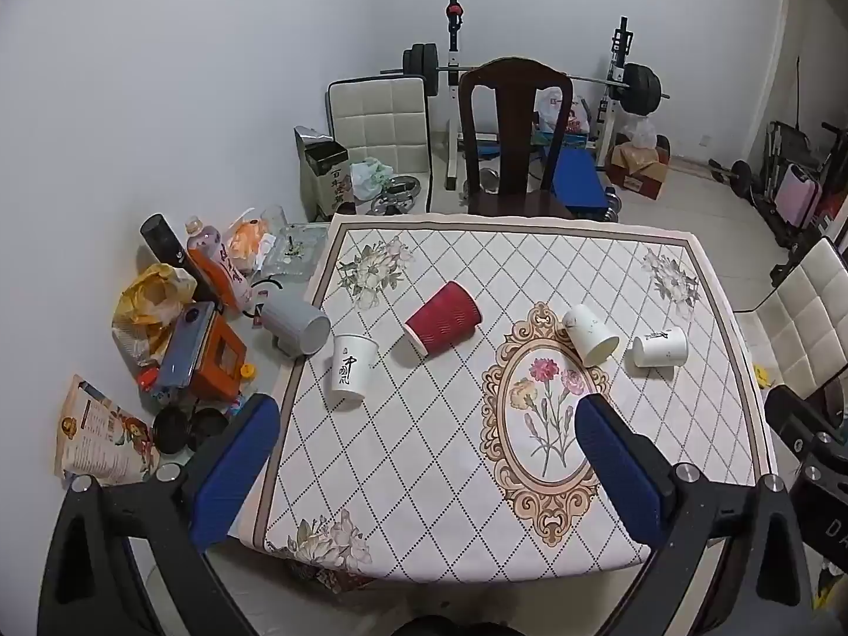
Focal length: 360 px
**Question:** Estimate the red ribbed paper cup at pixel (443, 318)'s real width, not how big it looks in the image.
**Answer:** 11.2 cm

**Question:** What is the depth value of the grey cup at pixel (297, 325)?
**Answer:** 53.1 cm

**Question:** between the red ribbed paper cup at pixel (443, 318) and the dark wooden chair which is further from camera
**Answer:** the dark wooden chair

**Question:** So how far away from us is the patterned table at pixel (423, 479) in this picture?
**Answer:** 44.3 cm

